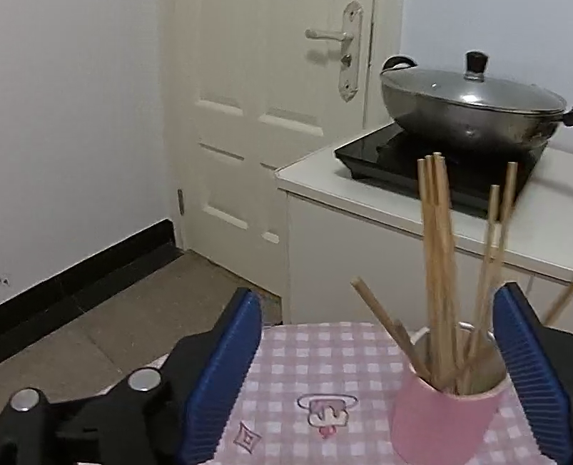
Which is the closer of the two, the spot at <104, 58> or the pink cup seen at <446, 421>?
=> The nearer one is the pink cup seen at <446, 421>.
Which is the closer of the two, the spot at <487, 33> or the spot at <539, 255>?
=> The nearer one is the spot at <539, 255>.
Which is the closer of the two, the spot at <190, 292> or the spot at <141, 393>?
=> The nearer one is the spot at <141, 393>.
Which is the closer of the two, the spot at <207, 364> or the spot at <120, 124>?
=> The nearer one is the spot at <207, 364>.
